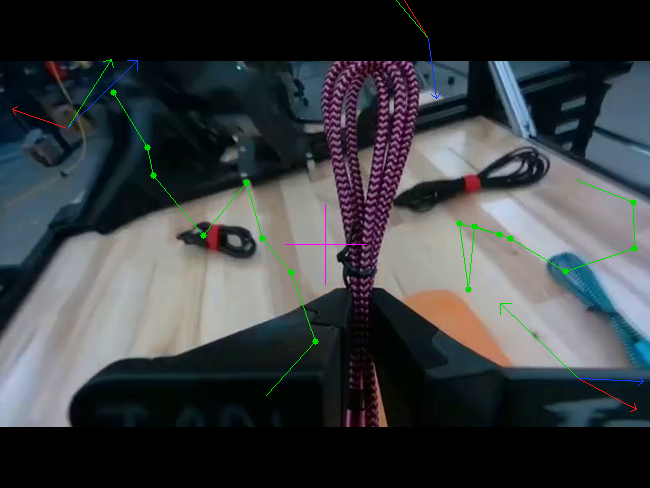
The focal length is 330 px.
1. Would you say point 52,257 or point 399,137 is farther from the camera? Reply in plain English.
That's point 52,257.
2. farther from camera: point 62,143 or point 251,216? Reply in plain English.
Probably point 62,143.
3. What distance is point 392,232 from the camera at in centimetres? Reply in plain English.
Somewhere near 37.8 cm.
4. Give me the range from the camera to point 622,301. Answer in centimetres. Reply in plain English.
About 26.0 cm.
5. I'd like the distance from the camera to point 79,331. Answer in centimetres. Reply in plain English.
36.1 cm, roughly.
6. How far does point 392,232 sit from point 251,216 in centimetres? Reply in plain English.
Somewhere around 20.6 cm.
